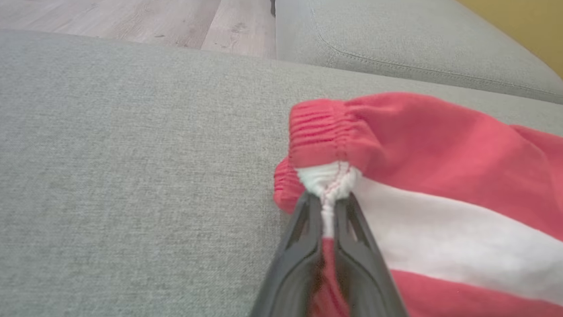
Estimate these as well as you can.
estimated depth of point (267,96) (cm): 26.8
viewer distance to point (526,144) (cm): 13.2
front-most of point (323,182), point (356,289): point (356,289)
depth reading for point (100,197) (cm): 16.8
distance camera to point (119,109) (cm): 22.8
